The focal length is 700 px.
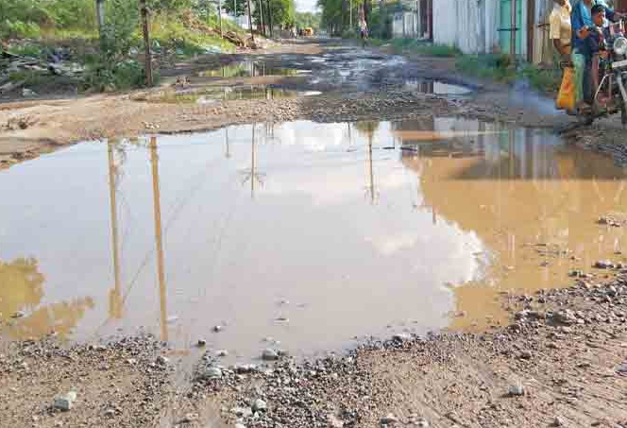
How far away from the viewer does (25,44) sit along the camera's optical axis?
22006 mm

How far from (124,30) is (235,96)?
404 centimetres

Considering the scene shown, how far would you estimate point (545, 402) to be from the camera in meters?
2.77

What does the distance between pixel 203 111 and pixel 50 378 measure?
8.96m

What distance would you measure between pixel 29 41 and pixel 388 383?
2329 centimetres

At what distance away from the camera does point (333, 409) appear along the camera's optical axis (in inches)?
110

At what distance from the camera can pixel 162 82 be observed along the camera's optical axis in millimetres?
18084

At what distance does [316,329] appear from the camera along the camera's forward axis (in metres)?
3.69

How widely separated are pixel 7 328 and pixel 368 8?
6106cm

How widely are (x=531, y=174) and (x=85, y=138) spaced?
252 inches

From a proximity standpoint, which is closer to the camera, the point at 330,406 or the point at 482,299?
the point at 330,406

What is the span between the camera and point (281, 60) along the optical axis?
2800cm

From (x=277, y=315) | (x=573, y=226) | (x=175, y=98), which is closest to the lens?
(x=277, y=315)

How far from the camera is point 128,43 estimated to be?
1679 cm

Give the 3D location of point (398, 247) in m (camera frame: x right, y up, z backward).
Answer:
(0.60, -0.23, -4.94)

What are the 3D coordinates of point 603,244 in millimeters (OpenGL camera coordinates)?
(1967, -204, -4759)

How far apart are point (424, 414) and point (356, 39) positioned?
5949 cm

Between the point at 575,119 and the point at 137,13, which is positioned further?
the point at 137,13

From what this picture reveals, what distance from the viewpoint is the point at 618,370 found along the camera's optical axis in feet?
9.78

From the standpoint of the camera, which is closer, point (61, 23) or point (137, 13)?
point (137, 13)

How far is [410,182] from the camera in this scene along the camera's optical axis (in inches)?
265

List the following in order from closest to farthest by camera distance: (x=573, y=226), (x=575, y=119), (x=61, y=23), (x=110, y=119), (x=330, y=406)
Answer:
(x=330, y=406)
(x=573, y=226)
(x=575, y=119)
(x=110, y=119)
(x=61, y=23)

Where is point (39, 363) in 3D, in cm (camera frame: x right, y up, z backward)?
(-133, -72, -339)
